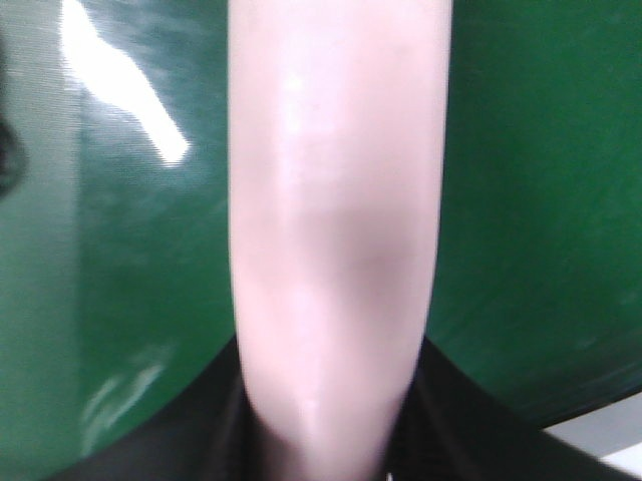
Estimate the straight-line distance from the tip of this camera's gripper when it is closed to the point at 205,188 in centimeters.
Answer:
15.7

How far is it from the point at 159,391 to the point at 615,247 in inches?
10.32

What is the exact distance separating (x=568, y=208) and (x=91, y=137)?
25.0cm

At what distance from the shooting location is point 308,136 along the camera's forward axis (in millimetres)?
80

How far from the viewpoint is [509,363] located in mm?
283

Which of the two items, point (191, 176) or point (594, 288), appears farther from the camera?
point (594, 288)

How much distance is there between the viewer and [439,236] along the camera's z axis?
0.878ft

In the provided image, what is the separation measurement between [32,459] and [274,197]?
0.28m

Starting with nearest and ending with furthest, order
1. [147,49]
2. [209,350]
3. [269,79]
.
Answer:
[269,79]
[147,49]
[209,350]

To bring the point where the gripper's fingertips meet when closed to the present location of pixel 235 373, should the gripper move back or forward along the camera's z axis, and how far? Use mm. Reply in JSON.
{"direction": "back", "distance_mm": 32}

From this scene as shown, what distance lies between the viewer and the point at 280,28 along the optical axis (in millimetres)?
78

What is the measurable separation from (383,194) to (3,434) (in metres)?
0.29

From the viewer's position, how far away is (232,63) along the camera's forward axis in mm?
85

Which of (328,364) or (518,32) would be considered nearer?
(328,364)

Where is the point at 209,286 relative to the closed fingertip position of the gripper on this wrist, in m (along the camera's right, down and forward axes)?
(-0.060, 0.003, 0.146)

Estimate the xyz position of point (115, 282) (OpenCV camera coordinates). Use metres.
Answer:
(-0.108, 0.031, 0.263)

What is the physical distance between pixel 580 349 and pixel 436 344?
81 millimetres

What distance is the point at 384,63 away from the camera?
3.04 inches

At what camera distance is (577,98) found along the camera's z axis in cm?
25.8

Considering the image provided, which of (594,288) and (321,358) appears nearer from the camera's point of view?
(321,358)

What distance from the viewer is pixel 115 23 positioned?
241mm

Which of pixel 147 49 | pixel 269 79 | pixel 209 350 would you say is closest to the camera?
pixel 269 79

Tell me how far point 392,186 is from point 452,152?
0.621 ft

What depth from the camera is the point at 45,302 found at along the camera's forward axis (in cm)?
26.2

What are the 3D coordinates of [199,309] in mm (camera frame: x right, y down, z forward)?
(-65, 46, 268)

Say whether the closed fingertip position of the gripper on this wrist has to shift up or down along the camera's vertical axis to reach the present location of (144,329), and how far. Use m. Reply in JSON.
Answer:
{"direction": "down", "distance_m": 0.027}

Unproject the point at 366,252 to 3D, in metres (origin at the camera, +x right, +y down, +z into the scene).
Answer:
(0.008, 0.005, 0.083)
